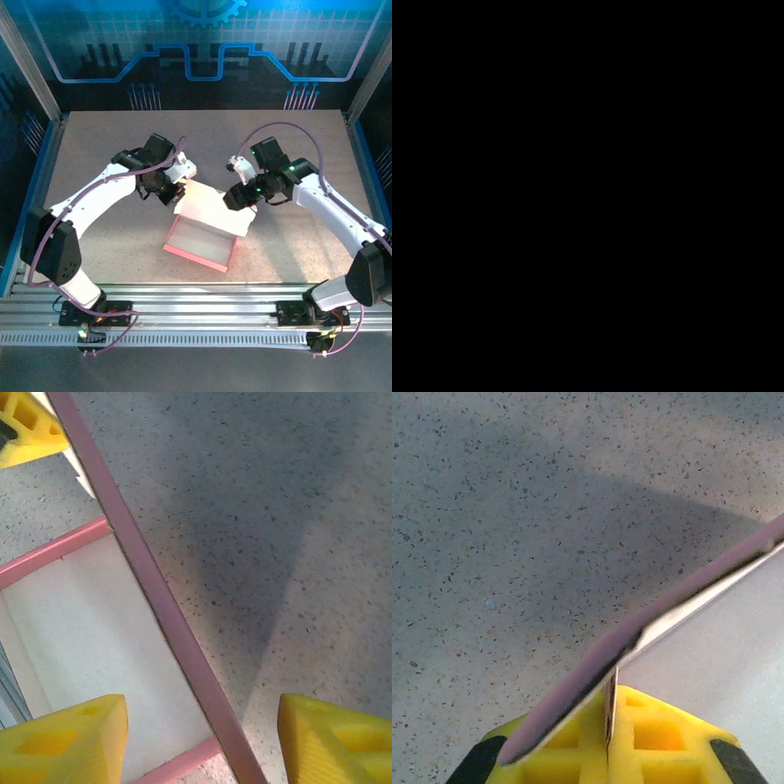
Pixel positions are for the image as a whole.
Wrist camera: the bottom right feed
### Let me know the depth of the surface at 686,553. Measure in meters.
0.232 m

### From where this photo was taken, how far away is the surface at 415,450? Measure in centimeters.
22.0 cm

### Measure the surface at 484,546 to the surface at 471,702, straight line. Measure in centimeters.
10.7 cm

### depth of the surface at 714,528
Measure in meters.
0.234 m

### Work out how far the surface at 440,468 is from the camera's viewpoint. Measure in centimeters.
22.1 cm

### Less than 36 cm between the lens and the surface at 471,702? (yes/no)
yes

